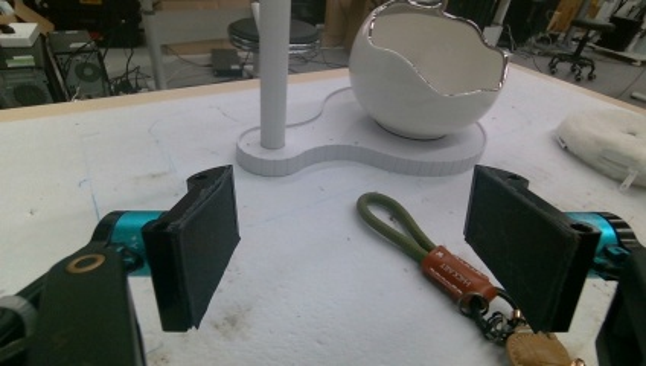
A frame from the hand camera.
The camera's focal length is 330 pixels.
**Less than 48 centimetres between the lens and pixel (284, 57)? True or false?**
true

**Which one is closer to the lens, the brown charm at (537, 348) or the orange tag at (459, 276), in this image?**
The brown charm is closer to the camera.

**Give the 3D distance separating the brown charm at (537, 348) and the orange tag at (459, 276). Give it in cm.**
It's about 4.6 centimetres.

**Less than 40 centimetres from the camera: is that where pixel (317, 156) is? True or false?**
true

